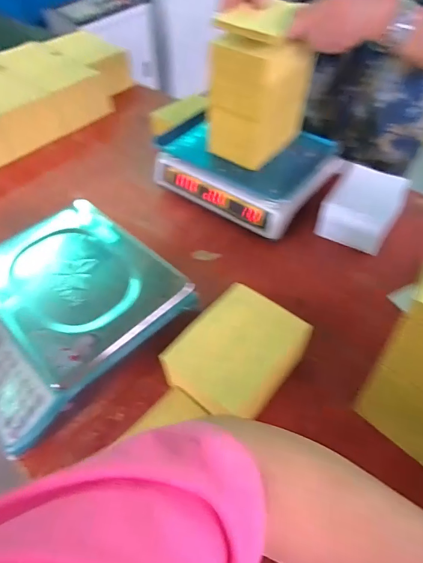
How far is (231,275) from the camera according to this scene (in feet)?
2.214

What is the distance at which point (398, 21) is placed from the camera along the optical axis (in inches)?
22.88

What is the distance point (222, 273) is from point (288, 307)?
13.2 centimetres

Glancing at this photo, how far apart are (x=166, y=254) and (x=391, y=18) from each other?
520 mm

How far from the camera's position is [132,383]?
56.2 cm

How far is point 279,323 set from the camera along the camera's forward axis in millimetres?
499

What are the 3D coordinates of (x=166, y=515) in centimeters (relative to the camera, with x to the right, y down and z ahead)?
(-2.1, 10.9, 17.4)

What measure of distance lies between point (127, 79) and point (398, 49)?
853 millimetres

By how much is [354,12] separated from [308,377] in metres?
0.535

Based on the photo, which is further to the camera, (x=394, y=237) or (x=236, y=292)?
(x=394, y=237)

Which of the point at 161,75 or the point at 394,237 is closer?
the point at 394,237

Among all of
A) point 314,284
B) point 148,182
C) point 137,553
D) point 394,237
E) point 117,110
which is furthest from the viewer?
point 117,110

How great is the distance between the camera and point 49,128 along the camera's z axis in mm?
1048

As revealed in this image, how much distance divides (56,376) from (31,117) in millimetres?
813

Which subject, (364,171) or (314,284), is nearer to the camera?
(314,284)

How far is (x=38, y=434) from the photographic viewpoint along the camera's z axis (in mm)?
464

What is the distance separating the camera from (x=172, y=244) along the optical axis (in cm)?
73.1

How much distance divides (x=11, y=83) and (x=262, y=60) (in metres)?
0.785

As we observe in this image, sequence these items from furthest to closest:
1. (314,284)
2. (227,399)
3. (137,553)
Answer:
(314,284) > (227,399) > (137,553)

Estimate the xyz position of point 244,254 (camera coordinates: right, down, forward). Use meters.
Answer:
(0.063, -0.052, 0.719)

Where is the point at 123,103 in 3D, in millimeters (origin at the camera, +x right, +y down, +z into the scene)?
(-255, -517, 1088)

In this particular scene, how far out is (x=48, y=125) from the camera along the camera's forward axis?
40.93 inches

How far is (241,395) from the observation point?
0.487 meters
